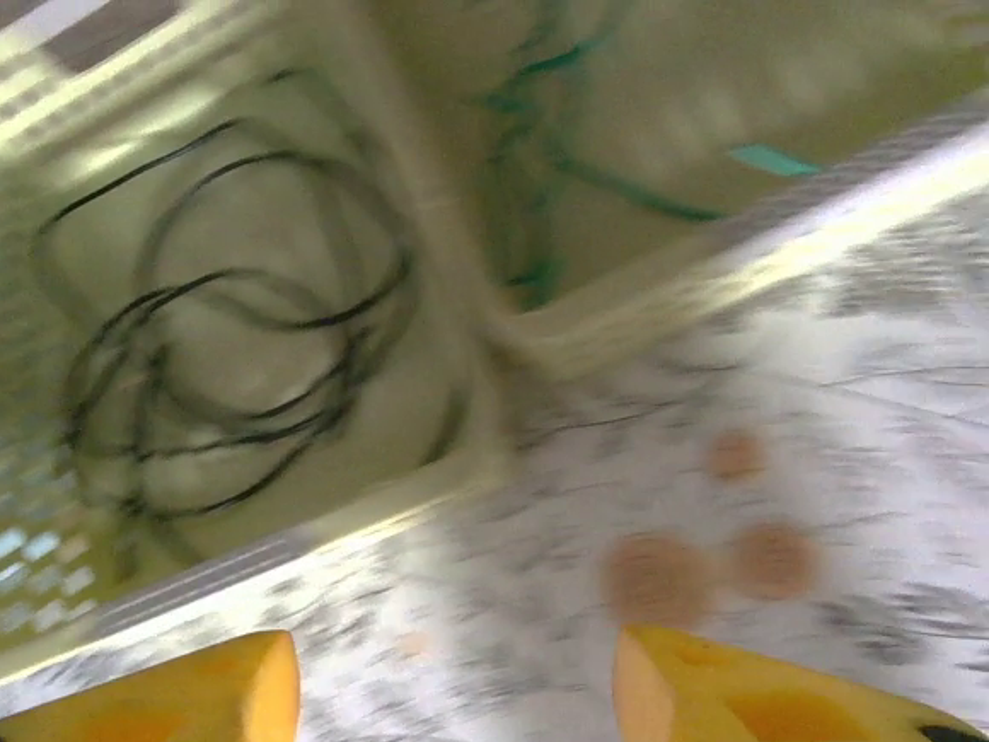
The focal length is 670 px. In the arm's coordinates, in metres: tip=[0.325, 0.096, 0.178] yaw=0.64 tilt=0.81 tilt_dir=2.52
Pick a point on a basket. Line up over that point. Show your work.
Basket: at (17, 135)
Where the gripper would land: (589, 644)
Error right in the image: about -0.271 m
Error up in the image: about 0.257 m
Image right, in the arm's axes = (cos(yaw), sin(yaw)) = (cos(0.64), sin(0.64)) = (0.802, 0.597)
Image up, in the arm's axes = (-sin(yaw), cos(yaw)) = (-0.597, 0.802)
Move = error right * image right + error up * image up = -0.271 * (0.802, 0.597) + 0.257 * (-0.597, 0.802) = (-0.371, 0.044) m
Target = tip + move = (0.325, 0.096) + (-0.371, 0.044) = (-0.046, 0.140) m
Distance to move = sqrt((-0.371)^2 + 0.044^2) = 0.374 m
Lined up before moving (within 0.02 m)? 0.374 >= 0.02, so no
